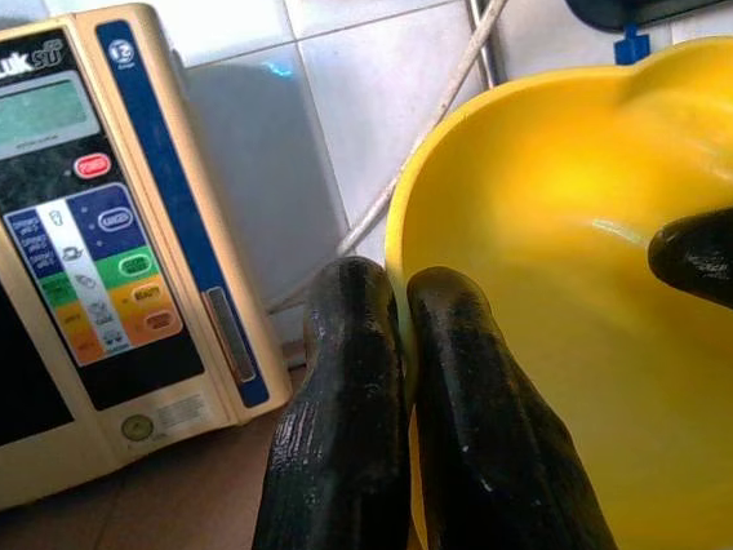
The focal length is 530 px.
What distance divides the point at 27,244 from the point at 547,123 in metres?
0.298

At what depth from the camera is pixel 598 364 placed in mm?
148

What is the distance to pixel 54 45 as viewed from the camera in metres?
0.288

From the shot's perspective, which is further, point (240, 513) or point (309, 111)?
point (309, 111)

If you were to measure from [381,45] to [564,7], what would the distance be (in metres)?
0.196

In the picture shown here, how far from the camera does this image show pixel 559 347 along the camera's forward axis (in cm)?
14.8

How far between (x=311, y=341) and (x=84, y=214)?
284 millimetres

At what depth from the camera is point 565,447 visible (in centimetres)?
6.1

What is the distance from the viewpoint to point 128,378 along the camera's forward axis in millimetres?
337

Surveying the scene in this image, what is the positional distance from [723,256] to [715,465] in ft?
0.181

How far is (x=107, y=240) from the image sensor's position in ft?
1.036

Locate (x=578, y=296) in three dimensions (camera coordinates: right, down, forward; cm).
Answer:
(6.4, 0.6, 15.6)

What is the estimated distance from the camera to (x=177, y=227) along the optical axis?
0.325 m

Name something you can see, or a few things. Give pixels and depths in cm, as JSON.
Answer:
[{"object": "yellow bowl", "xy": [599, 291], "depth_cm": 15.7}]

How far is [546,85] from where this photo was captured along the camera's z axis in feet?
0.456

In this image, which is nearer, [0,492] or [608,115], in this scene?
[608,115]

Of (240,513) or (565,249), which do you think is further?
(240,513)

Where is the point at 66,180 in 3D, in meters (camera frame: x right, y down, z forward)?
(-0.175, -0.056, 0.303)
